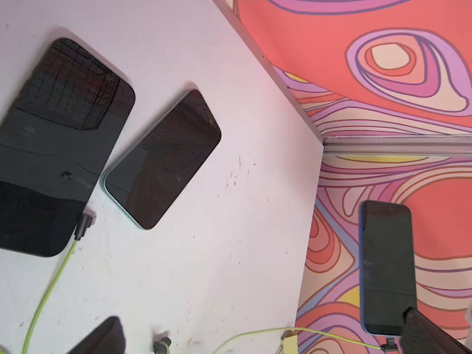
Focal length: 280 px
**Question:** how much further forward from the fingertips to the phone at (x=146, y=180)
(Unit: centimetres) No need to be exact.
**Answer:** About 19 cm

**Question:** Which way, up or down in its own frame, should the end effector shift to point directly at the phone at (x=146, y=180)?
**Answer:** Down

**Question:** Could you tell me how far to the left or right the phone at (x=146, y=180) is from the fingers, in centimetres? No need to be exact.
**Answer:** 11 cm left

